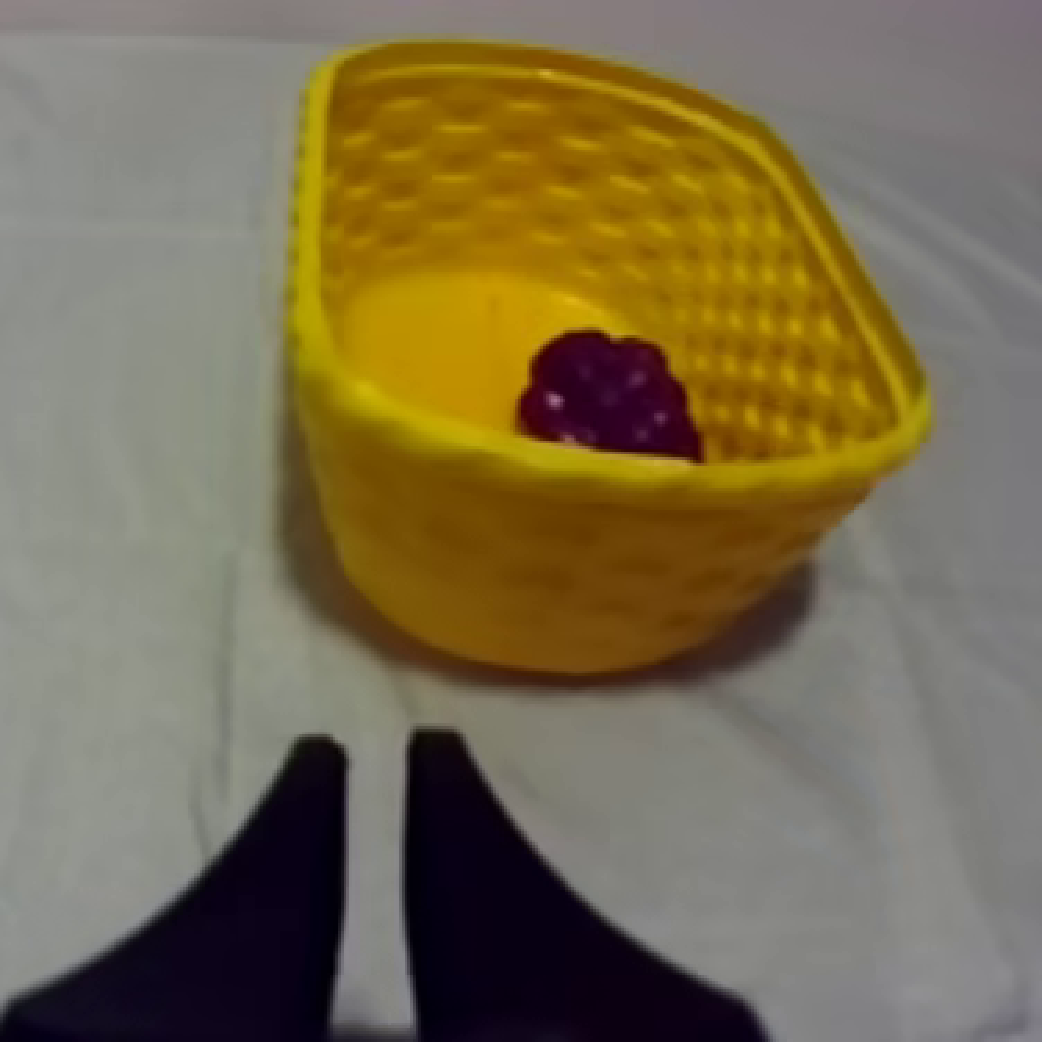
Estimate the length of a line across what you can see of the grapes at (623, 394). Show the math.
True size ≈ 5.1 cm
Endpoints: (531, 379), (687, 405)
Size in pixels = √((687 − 531)² + (405 − 379)²) = 158 px
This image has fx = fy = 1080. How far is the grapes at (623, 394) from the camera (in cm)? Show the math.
Depth = focal length × true size / size in pixels = 1080 × 5.1 / 158 = 34.9 cm
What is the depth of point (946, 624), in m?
0.362
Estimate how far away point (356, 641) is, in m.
0.322
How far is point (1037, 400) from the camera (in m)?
0.465
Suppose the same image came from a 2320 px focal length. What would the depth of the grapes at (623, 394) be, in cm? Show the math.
Depth = focal length × true size / size in pixels = 2320 × 5.1 / 158 = 74.9 cm
